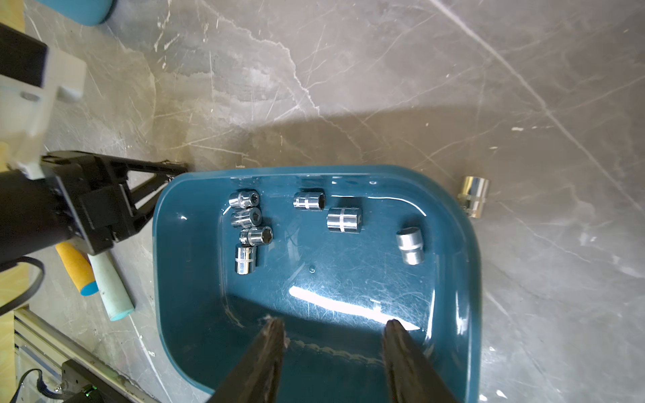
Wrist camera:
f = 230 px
**For the next grasp on the short socket @ (408, 237), shift left or shift right? Tell me briefly.**
The short socket @ (408, 237)? right.

**Looking at the image, how far left or right of the fingertips is the chrome socket @ (343, 219)? Tell me briefly.**
That's 0.5 in right.

**Project the fingertip-to-short socket @ (408, 237) vector onto the approach axis: how long is it? Tell me briefly.**
3.0 in in the pointing direction.

**If the gripper moves 2 in in the direction it points, is it still short of the chrome socket @ (343, 219), or not?**
yep

